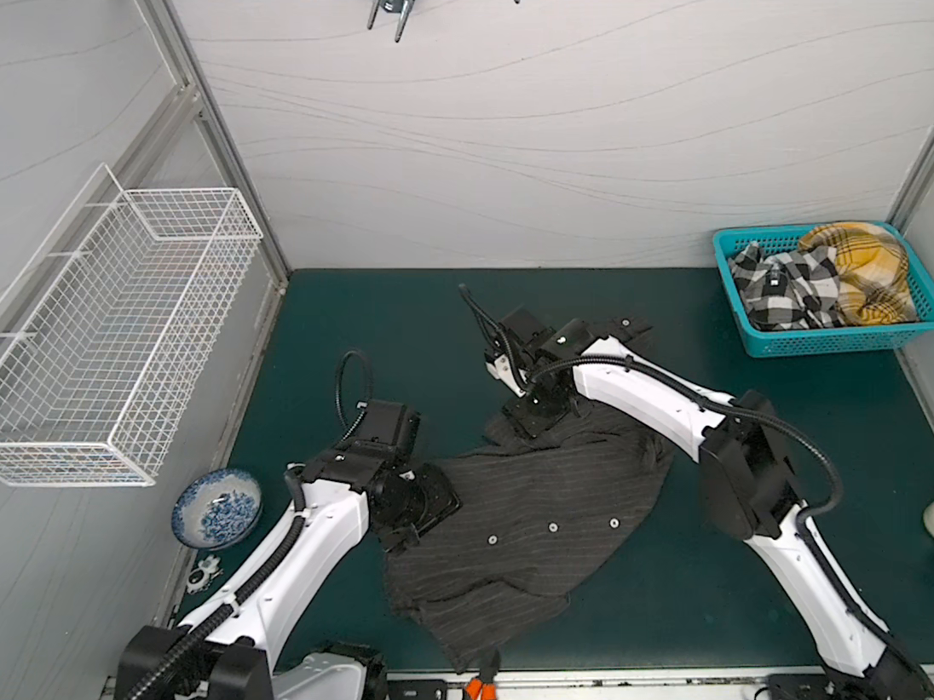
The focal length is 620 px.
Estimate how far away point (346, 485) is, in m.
0.585
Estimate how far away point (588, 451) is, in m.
0.944
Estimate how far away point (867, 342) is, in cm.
107.7
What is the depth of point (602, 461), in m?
0.939
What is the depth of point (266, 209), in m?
1.162
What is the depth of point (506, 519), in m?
0.909
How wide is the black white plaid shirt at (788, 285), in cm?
17.5
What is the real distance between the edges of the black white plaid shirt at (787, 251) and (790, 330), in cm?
16.2
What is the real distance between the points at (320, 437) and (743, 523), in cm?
45.5
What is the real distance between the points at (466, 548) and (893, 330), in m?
0.781
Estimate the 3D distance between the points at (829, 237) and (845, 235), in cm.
2.8
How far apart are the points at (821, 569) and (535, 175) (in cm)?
77.4
